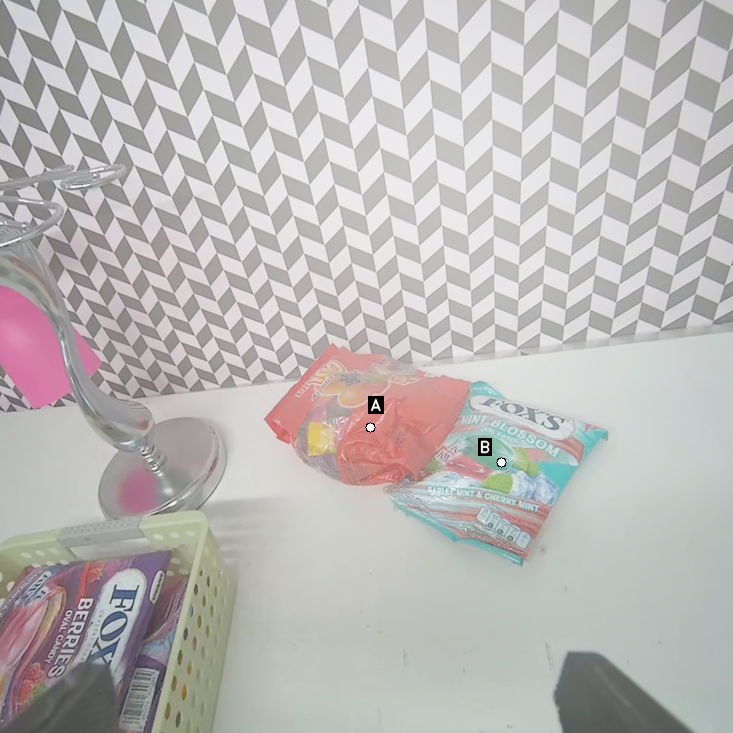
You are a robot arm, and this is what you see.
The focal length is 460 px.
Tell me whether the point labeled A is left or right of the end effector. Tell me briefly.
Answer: My answer: right.
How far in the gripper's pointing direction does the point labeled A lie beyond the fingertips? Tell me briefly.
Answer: Close to 31.5 centimeters.
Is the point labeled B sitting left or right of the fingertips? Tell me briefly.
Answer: I'm going with right.
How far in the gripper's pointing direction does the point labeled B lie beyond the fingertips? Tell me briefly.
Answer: That'd be 28.0 centimeters.
